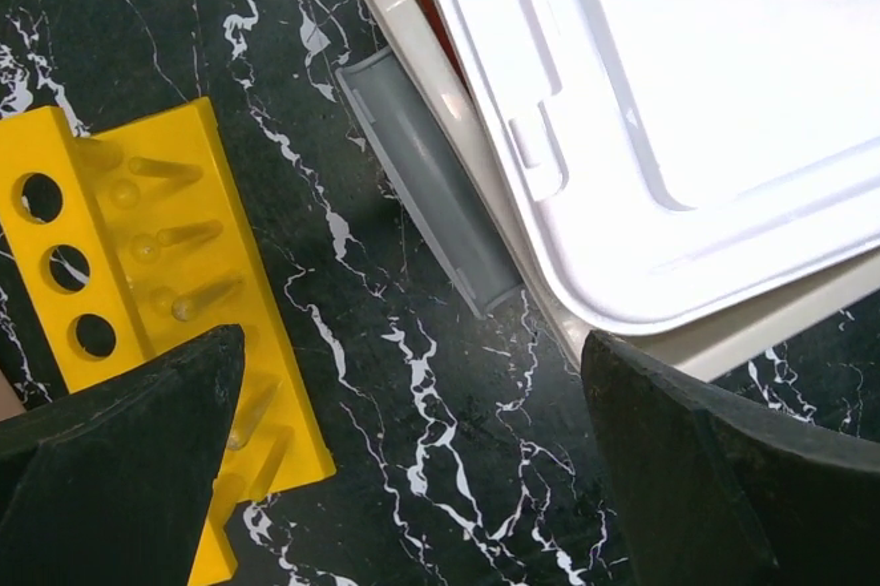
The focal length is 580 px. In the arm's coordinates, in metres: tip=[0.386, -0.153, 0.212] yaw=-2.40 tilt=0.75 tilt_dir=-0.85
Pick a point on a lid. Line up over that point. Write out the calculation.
Lid: pixel (741, 120)
Going straight down, the gripper lands at: (406, 261)
Offset right in the image ≈ 0.103 m
Offset up in the image ≈ 0.063 m
Image right, in the arm's axes = (cos(yaw), sin(yaw)) = (cos(-2.40), sin(-2.40)) = (-0.737, -0.675)
Image up, in the arm's axes = (-sin(yaw), cos(yaw)) = (0.675, -0.737)
Move = offset right * image right + offset up * image up = 0.103 * (-0.737, -0.675) + 0.063 * (0.675, -0.737) = (-0.033, -0.116) m
Goal = tip + move = (0.386, -0.153) + (-0.033, -0.116) = (0.353, -0.269) m
Length of the move = sqrt((-0.033)^2 + (-0.116)^2) = 0.121 m
Lined up before the move (within 0.02 m)? 0.121 >= 0.02, so no
